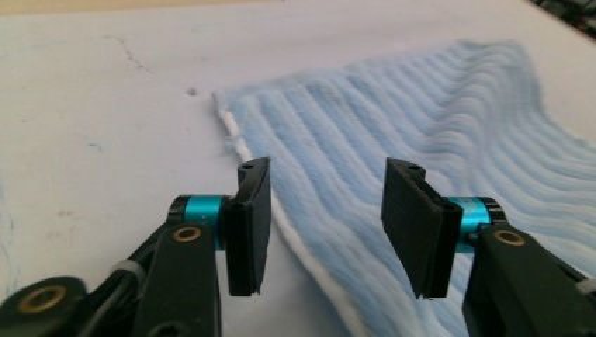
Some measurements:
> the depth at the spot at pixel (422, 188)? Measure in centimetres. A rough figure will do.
About 8 cm.
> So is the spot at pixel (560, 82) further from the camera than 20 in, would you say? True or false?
False.
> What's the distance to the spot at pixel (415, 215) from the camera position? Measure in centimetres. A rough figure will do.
About 8 cm.
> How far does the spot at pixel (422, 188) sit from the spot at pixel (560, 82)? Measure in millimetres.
About 338 mm.
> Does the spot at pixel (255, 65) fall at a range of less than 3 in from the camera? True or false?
False.
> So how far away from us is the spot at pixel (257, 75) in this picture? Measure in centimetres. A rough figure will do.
About 20 cm.
